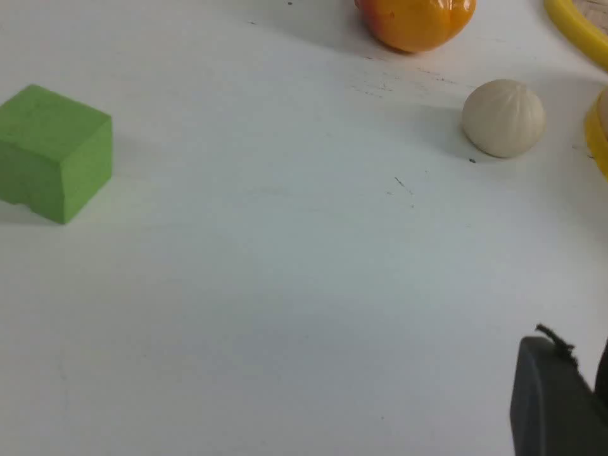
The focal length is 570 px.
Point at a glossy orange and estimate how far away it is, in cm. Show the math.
Position in the image: (415, 22)
Edges: (368, 27), (464, 27)
Apparent size = 464 - 368 = 96 px
True size ≈ 6.6 cm
Depth = focal length · true size / apparent size = 570 · 6.6 / 96 = 39.2 cm
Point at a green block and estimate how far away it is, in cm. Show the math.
Position in the image: (44, 152)
Edges: (19, 204), (64, 95)
Apparent size = √((64 - 19)² + (204 - 95)²) = 118 px
True size ≈ 4.6 cm
Depth = focal length · true size / apparent size = 570 · 4.6 / 118 = 22.2 cm
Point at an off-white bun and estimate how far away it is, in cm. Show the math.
Position in the image: (504, 118)
Edges: (478, 86), (528, 149)
Apparent size = √((528 - 478)² + (149 - 86)²) = 80 px
True size ≈ 4.9 cm
Depth = focal length · true size / apparent size = 570 · 4.9 / 80 = 34.9 cm
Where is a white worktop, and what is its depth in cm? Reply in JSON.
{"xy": [265, 284], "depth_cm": 23.9}
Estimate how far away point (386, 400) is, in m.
0.22
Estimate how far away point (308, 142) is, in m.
0.31
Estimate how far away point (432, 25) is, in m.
0.38
